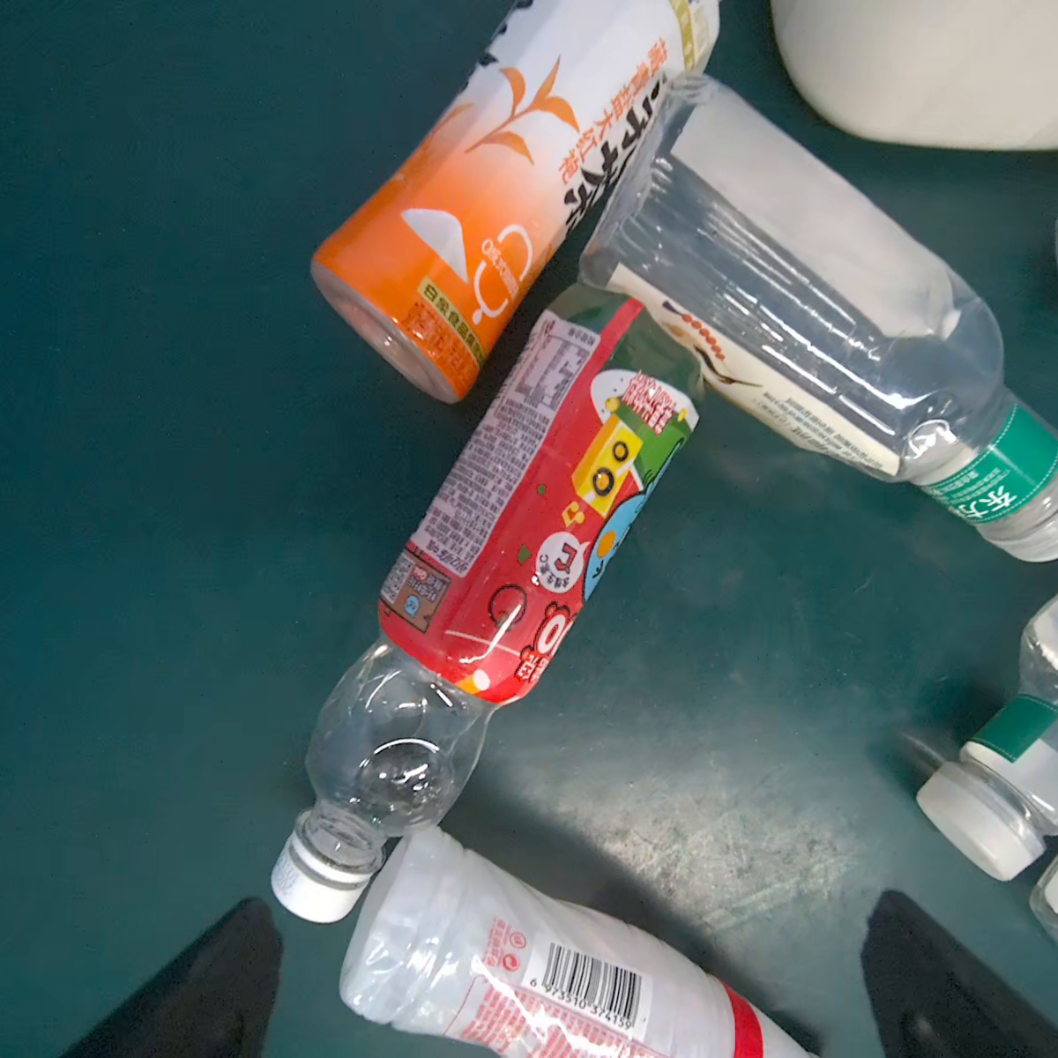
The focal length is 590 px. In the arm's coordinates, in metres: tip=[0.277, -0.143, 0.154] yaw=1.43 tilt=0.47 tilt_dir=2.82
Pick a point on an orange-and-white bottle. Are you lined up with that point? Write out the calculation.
Orange-and-white bottle: at (429, 266)
Spot straight below the gripper: (529, 708)
Offset right in the image ~ -0.030 m
Offset up in the image ~ 0.136 m
Image right, in the arm's axes = (cos(yaw), sin(yaw)) = (cos(1.43), sin(1.43)) = (0.140, 0.990)
Image up, in the arm's axes = (-sin(yaw), cos(yaw)) = (-0.990, 0.140)
Move = offset right * image right + offset up * image up = -0.030 * (0.140, 0.990) + 0.136 * (-0.990, 0.140) = (-0.139, -0.011) m
Goal = tip + move = (0.277, -0.143) + (-0.139, -0.011) = (0.138, -0.154) m
Length of the move = sqrt((-0.139)**2 + (-0.011)**2) = 0.139 m
Lined up (within 0.02 m)? 0.139 >= 0.02, so no
